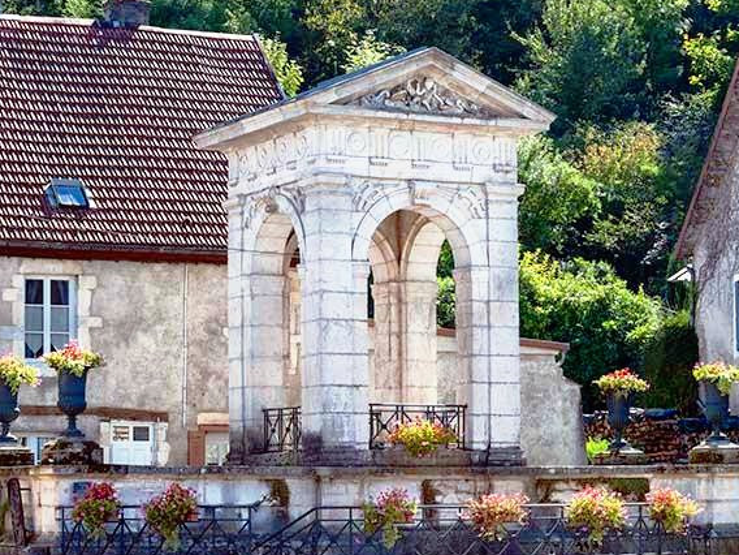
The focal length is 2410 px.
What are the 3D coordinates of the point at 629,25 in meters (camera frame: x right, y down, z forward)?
(7.93, -7.69, 73.49)

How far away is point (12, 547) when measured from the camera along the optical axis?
1235 inches

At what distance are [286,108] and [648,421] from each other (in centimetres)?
1575

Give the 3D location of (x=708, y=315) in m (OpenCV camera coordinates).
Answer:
(6.73, 0.76, 47.77)

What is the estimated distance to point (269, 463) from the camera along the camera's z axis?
110 feet

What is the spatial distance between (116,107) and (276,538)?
46.5 feet

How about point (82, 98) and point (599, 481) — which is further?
point (82, 98)

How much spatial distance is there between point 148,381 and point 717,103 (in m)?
26.6

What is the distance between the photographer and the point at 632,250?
217ft

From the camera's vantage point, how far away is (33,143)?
41.0 metres

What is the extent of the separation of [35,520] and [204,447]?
911 centimetres

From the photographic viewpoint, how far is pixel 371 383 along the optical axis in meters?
35.8

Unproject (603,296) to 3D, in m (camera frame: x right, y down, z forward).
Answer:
(5.57, 0.45, 57.41)

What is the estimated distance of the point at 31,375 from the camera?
33269 mm

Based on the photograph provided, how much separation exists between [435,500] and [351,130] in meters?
5.12

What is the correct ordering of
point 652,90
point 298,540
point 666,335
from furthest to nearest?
point 652,90 > point 666,335 > point 298,540

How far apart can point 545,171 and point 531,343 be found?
20.0 meters

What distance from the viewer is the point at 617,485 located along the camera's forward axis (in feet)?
108

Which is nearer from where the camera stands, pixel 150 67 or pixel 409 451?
pixel 409 451

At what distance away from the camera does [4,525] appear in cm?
3217

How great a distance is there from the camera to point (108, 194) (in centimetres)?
4058

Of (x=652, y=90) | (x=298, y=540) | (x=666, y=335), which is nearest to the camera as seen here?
(x=298, y=540)

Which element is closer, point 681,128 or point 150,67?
point 150,67
